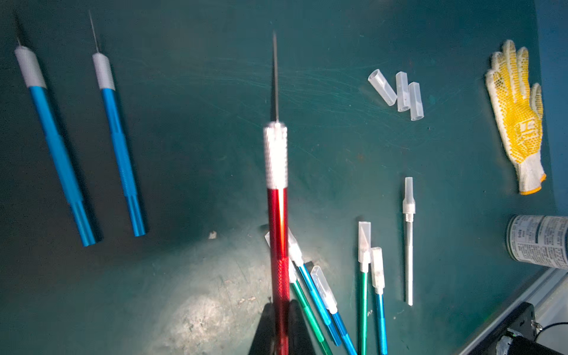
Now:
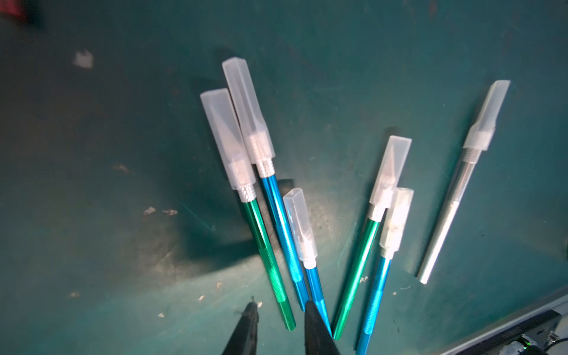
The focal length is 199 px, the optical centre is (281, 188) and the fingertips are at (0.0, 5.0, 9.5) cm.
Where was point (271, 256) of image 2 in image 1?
[310, 312]
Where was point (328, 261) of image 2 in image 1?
[343, 305]
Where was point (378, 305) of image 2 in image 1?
[385, 329]
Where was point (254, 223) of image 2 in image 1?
[297, 294]
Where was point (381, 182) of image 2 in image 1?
[361, 249]
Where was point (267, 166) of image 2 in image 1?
[300, 261]
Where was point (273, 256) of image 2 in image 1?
[311, 311]
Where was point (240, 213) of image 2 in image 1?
[290, 289]
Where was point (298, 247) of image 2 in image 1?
[324, 301]
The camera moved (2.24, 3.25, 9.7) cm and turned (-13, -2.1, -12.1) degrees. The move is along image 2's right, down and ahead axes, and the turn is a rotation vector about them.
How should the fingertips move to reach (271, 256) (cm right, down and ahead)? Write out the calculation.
In image 1: (310, 312)
Lens distortion: small, but non-square pixels can throw off triangulation
Depth ≈ 11.3 cm
Right of the camera ≈ -0.5 cm
Down from the camera ≈ 3.6 cm
From the fingertips = (right, down, depth) − fingertips = (-0.5, 3.6, 11.3) − (0.0, 5.0, 9.5) = (-0.5, -1.4, 1.8) cm
Would the fingertips close on that exact spot? no
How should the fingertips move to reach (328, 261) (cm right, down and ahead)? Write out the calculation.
In image 1: (343, 305)
Lens distortion: small
With the camera's turn undone = (343, 305) rotated by (13, 2.1, 12.1) degrees = (325, 261)
Disparity in x = 325 − 328 = -3 px, too small to triangulate
Depth ≈ 13.5 cm
Right of the camera ≈ 3.2 cm
Down from the camera ≈ 4.6 cm
From the fingertips = (right, down, depth) − fingertips = (3.2, 4.6, 13.5) − (0.0, 5.0, 9.5) = (3.2, -0.4, 4.0) cm
Would the fingertips close on that exact spot? no
